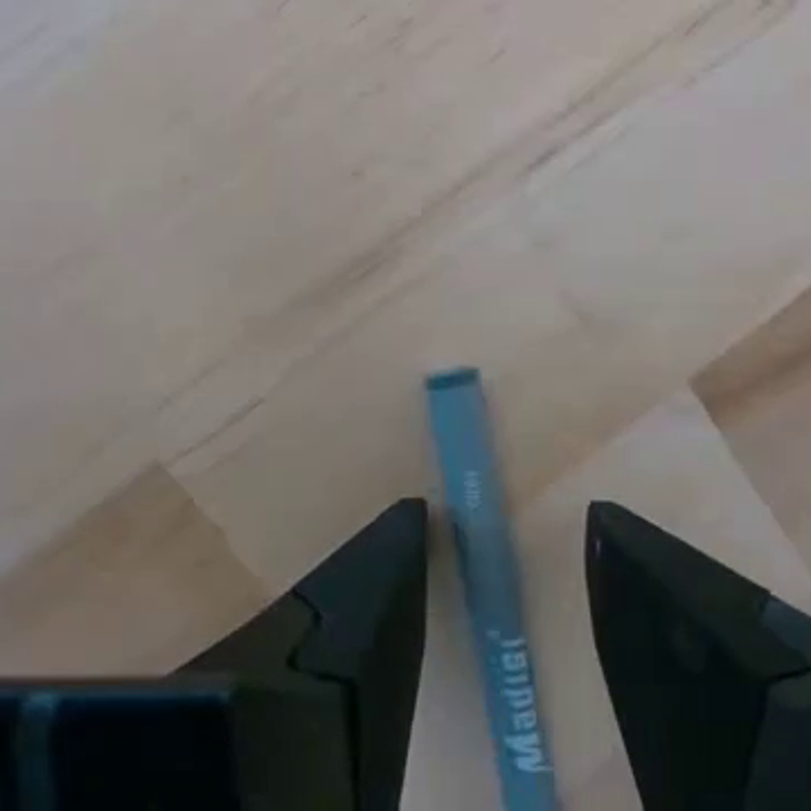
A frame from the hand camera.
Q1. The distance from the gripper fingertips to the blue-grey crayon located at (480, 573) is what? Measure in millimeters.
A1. 9 mm.

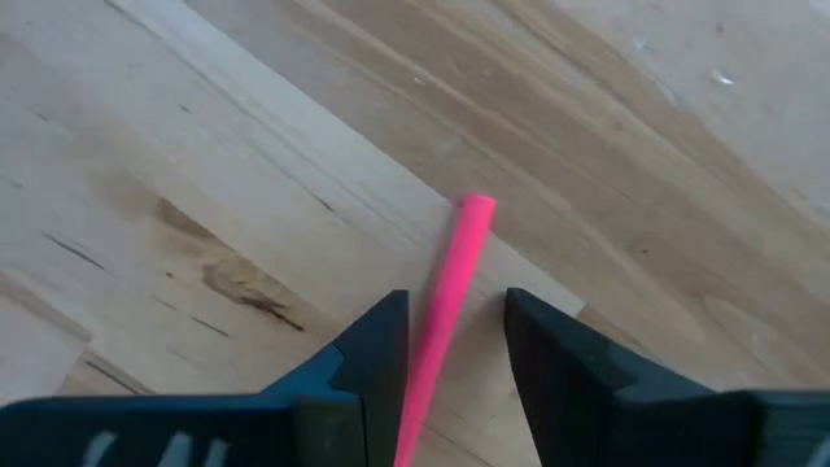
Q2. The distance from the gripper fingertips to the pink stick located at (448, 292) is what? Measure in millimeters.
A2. 5 mm.

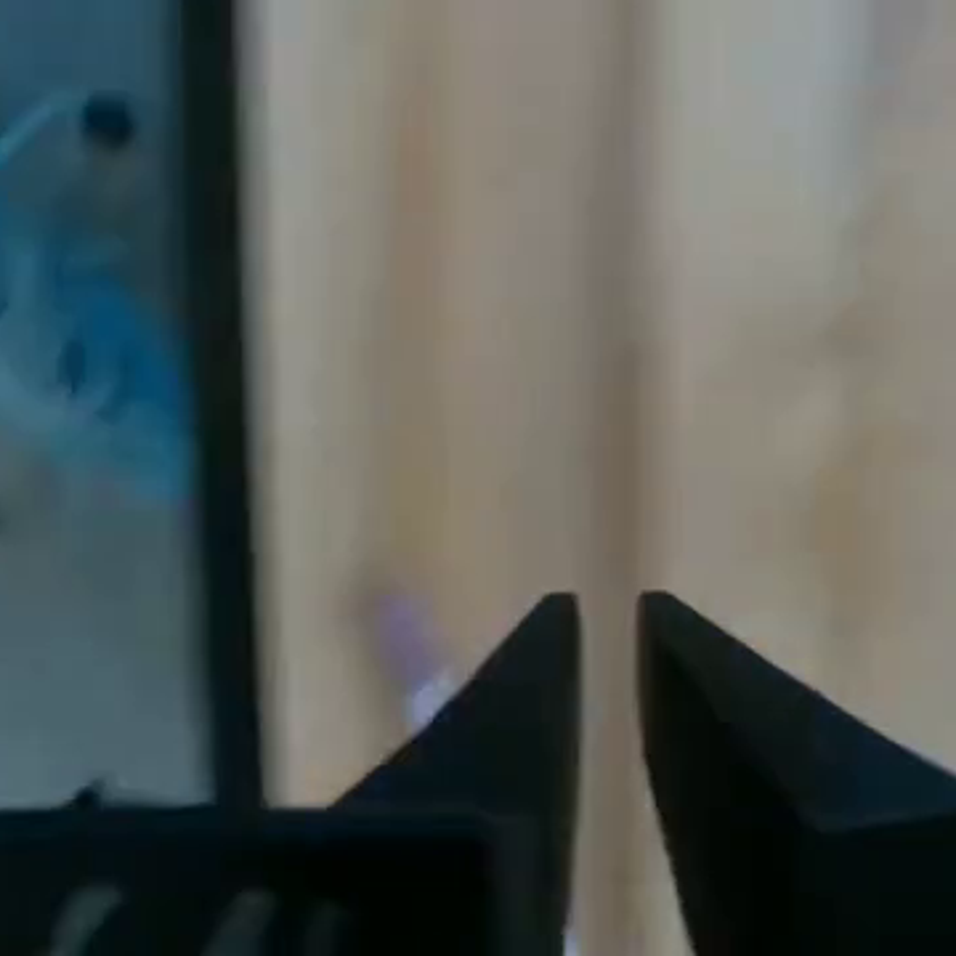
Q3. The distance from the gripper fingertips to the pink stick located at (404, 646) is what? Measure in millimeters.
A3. 101 mm.

